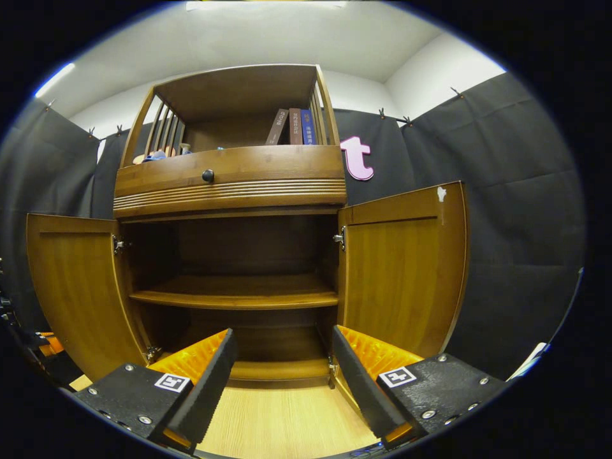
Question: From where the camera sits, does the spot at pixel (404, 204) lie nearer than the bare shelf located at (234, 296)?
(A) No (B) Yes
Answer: (B)

